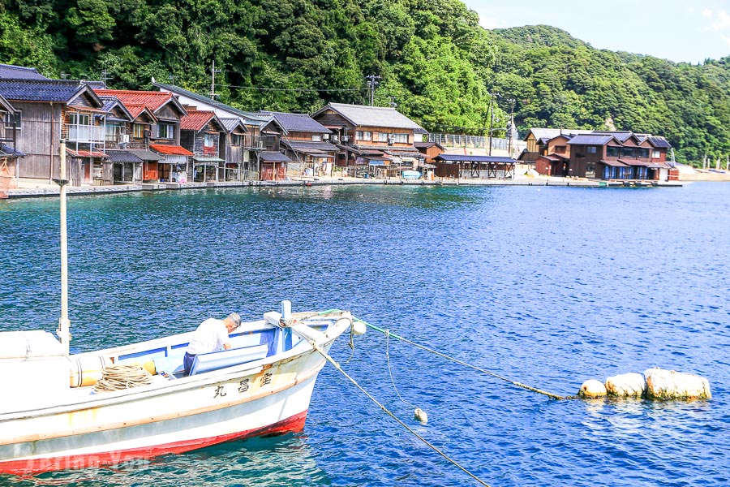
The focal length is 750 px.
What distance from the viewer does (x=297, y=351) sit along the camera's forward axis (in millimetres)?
15070

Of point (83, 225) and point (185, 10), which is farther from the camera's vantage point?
point (185, 10)

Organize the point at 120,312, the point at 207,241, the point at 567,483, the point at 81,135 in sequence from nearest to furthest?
the point at 567,483 < the point at 120,312 < the point at 207,241 < the point at 81,135

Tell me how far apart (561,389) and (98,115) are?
46672 mm

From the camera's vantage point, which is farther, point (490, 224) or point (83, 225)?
point (490, 224)

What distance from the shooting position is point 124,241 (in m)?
37.4

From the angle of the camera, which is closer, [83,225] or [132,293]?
[132,293]

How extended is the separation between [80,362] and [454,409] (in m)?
8.80

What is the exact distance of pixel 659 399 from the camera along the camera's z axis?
63.5 feet

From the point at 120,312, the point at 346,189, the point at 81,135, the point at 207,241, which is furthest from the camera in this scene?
the point at 346,189

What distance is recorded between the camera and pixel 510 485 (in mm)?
14898

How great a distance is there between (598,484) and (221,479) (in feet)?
24.7

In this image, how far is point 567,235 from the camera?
5203cm

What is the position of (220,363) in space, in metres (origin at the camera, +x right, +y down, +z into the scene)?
(-2.96, 2.44, 15.23)

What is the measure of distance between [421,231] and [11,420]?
37865 millimetres

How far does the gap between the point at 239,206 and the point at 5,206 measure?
53.0 feet

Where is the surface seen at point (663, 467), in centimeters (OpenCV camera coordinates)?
(634, 475, 1587)

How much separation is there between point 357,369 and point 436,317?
21.9 feet

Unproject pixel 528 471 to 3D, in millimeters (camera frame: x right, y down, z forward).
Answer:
(3386, 4713, 15461)

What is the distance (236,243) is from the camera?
3941cm

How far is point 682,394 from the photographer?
1948 cm

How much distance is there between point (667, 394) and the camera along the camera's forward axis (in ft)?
63.7

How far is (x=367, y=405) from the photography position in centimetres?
1850
